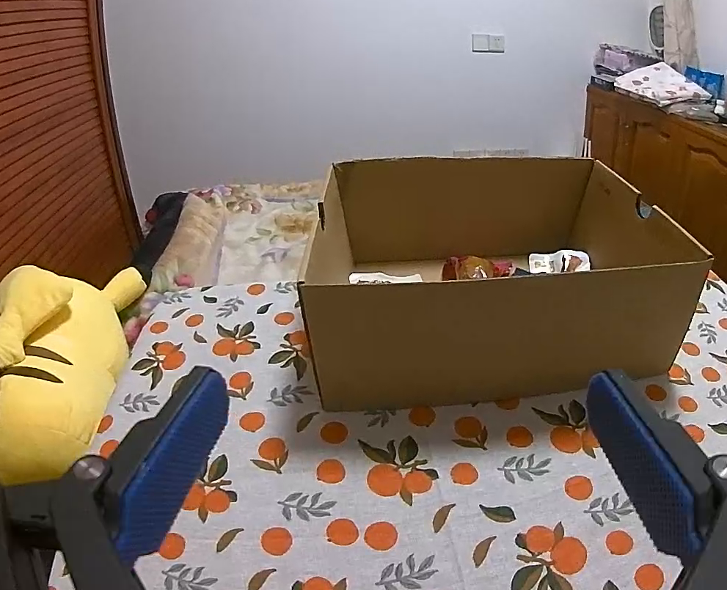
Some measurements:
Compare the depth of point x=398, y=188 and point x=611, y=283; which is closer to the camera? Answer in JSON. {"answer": "point x=611, y=283"}
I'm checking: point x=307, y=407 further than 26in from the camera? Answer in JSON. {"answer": false}
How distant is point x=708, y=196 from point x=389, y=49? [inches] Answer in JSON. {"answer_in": 60}
